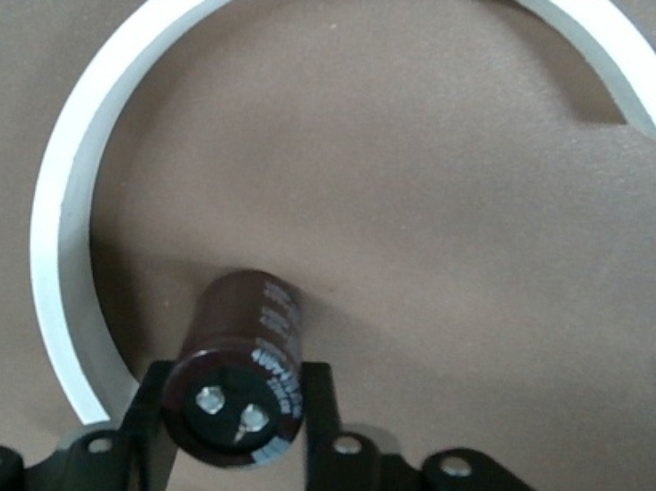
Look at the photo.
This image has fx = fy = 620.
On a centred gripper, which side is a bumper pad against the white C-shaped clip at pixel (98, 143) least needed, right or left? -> right
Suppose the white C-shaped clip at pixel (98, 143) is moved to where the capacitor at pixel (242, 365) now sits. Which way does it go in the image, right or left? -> right
